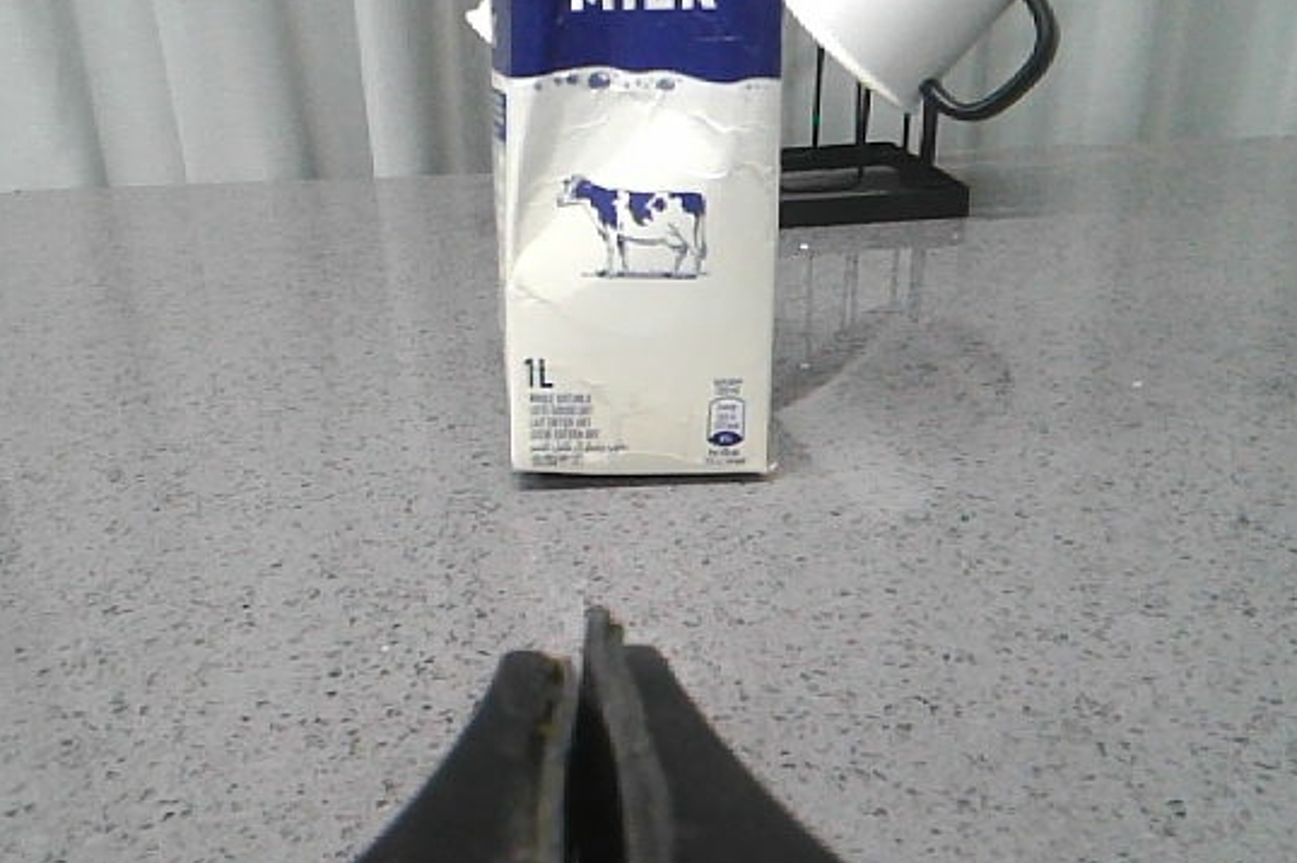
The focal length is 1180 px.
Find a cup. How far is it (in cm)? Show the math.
Location: (895, 3)
Edge pixels: (803, 26), (1057, 26)
Span in pixels = 1057 - 803 = 254 px
Physical span ≈ 11.0 cm
Depth = focal length · physical span / span in pixels = 1180 · 11.0 / 254 = 51.1 cm
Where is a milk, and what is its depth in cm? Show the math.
Location: (637, 42)
Edge pixels: (497, 203), (777, 203)
Span in pixels = 777 - 497 = 280 px
Physical span ≈ 7.2 cm
Depth = focal length · physical span / span in pixels = 1180 · 7.2 / 280 = 30.3 cm
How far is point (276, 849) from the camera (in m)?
0.22
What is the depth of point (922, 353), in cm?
42.8
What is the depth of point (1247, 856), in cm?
20.3
